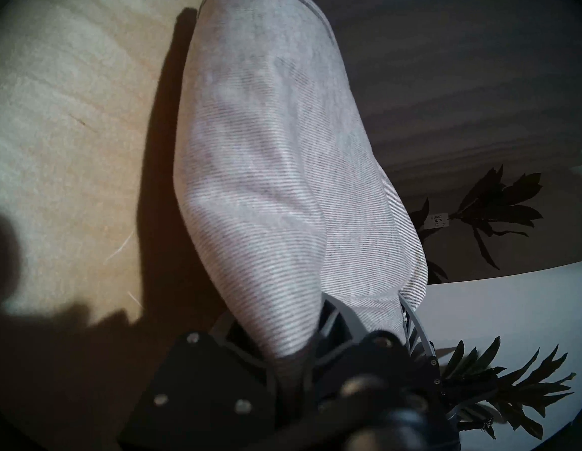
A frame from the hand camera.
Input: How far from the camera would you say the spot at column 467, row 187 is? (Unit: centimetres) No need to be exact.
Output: That's 129 centimetres.
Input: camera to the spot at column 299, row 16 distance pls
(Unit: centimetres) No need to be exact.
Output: Looks like 11 centimetres.
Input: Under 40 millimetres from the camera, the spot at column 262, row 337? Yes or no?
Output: No.
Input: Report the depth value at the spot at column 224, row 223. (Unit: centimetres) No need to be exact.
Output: It's 8 centimetres away.
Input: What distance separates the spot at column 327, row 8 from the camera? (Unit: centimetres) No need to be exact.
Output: About 61 centimetres from the camera.
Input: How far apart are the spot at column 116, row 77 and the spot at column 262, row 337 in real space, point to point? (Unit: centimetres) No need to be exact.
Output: The distance is about 12 centimetres.
